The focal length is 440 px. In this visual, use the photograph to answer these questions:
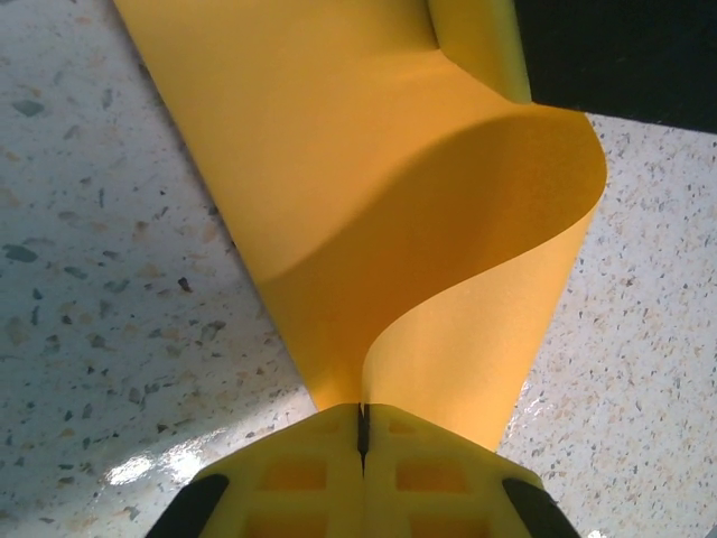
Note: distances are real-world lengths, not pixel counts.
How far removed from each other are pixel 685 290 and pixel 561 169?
10.9 centimetres

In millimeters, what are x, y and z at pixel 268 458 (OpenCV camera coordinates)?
(-14, 30, 68)

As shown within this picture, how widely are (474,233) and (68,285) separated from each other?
93 mm

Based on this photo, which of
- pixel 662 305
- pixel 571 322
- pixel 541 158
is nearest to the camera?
pixel 541 158

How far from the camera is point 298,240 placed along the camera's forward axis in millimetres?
100

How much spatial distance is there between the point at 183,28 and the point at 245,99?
1.7cm

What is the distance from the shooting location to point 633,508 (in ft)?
0.618

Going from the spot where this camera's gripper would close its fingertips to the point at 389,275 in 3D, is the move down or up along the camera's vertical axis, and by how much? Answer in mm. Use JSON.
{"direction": "up", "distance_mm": 33}

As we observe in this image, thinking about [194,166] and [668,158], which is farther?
[668,158]

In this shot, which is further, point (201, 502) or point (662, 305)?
point (662, 305)

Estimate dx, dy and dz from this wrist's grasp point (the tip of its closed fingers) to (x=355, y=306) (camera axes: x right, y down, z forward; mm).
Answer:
(-2, -25, 15)

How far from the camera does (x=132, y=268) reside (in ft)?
0.292

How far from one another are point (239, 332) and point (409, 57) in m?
0.076

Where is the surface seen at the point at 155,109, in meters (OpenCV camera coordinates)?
(-0.040, -0.032, 0.086)

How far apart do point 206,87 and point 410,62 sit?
4.7 cm

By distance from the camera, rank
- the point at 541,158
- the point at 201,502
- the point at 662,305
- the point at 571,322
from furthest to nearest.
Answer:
the point at 662,305 > the point at 571,322 > the point at 541,158 > the point at 201,502

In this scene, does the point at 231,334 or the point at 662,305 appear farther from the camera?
the point at 662,305

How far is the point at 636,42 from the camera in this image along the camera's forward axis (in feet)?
0.213

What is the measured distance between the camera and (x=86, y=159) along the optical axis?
0.271 feet

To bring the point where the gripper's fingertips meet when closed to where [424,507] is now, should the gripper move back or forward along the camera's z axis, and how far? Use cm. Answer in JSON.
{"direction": "back", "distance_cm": 3.7}

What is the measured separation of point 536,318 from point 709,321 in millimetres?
131

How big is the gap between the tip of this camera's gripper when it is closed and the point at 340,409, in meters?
0.012

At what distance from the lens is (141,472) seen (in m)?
0.097

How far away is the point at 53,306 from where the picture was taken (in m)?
0.084

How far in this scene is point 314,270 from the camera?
0.103 meters

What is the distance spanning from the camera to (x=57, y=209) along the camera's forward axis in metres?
0.082

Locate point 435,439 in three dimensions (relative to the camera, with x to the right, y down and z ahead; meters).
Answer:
(0.013, 0.029, 0.073)
